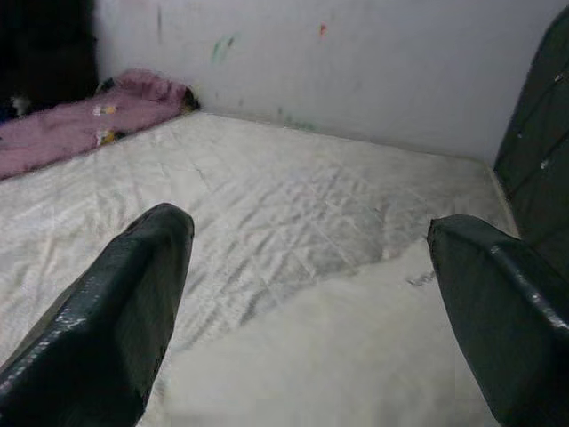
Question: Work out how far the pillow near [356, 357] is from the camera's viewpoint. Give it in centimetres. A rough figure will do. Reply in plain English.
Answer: In camera coordinates, the pillow near [356, 357] has a depth of 37 cm.

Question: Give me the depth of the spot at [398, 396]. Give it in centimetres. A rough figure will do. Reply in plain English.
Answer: The z-distance from the camera to the spot at [398, 396] is 33 cm.

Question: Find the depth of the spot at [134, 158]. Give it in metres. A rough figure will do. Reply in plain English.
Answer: Relative to the camera, the spot at [134, 158] sits at a depth of 1.17 m.

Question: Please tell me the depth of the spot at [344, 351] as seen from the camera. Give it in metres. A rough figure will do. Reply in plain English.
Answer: The estimated depth of the spot at [344, 351] from the camera is 0.38 m.

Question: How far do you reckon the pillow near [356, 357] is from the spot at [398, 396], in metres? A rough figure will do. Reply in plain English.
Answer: The 3D distance between the pillow near [356, 357] and the spot at [398, 396] comes to 0.05 m.

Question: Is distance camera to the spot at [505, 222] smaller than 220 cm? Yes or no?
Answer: yes

